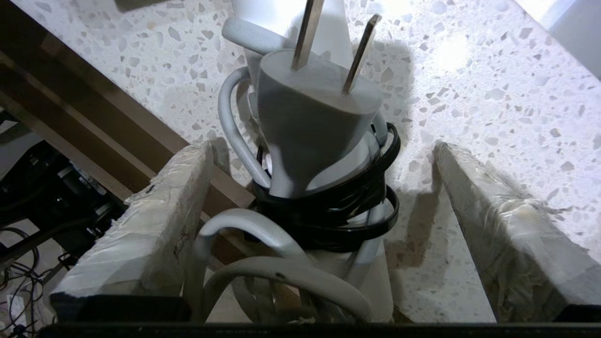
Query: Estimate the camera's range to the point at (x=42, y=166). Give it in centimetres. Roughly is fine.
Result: About 84 centimetres.
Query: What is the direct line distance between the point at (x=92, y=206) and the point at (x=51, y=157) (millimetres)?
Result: About 171 millimetres.
